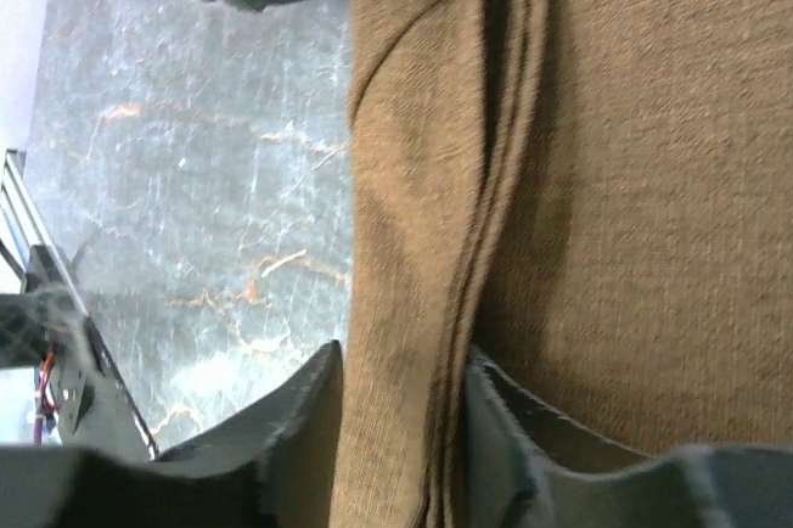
* **fingertip distance (the cloth seen at <637, 161>):** 7.8 centimeters
